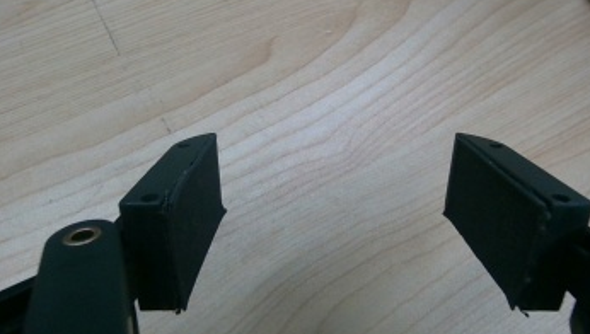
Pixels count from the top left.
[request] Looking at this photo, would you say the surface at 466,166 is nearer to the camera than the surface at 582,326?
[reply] No.
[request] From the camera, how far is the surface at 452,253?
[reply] As far as I can tell, the surface at 452,253 is 130 mm from the camera.
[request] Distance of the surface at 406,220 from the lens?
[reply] The photo places the surface at 406,220 at a depth of 136 mm.
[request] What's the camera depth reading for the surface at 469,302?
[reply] The estimated depth of the surface at 469,302 from the camera is 122 mm.
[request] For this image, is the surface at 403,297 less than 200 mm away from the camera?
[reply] Yes.
